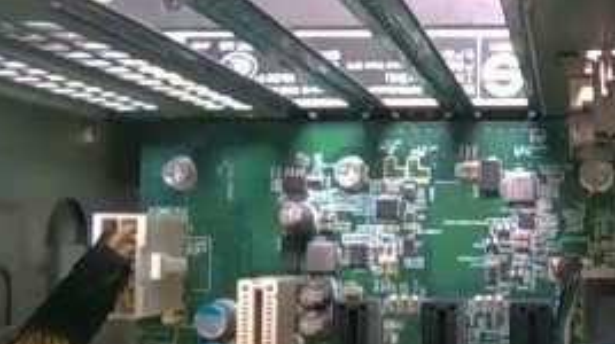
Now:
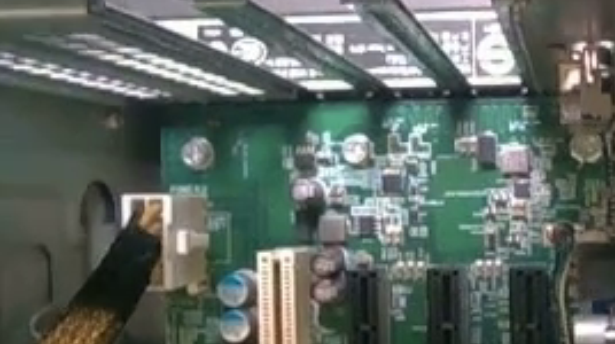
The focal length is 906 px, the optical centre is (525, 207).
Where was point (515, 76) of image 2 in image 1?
[522, 98]
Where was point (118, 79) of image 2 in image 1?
[90, 84]
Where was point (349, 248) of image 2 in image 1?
[339, 279]
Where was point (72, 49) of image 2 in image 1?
[29, 41]
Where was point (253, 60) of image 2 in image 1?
[243, 74]
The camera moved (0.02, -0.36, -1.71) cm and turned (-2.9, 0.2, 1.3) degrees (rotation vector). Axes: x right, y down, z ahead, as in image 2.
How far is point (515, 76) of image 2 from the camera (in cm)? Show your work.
In image 1: (522, 98)
Lens distortion: small
Corrected for the turn = (522, 98) rotated by (2.9, -0.2, -1.3) degrees = (516, 51)
Shift in y = 51 − 76 = -25 px
Pixels from centre = 51 − 207 = -156 px
Depth = (focal length × move down − pixels from centre × move ahead) ÷ shift = (906 × (-0.36) − (-156) × (-1.71)) ÷ (-25) = (-326.16 − 266.76) ÷ (-25) = -592.92 ÷ (-25) = 23.7 cm
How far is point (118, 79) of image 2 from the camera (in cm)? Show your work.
In image 1: (90, 84)
Lens distortion: small
Corrected for the turn = (90, 84) rotated by (2.9, -0.2, -1.3) degrees = (79, 47)
Shift in x = 79 − 118 = -39 px
Pixels from centre = 79 − 525 = -446 px
Depth = (focal length × move right − pixels from centre × move ahead) ÷ shift = (906 × 0.02 − (-446) × (-1.71)) ÷ (-39) = (18.12 − 762.66) ÷ (-39) = -744.54 ÷ (-39) = 19.1 cm
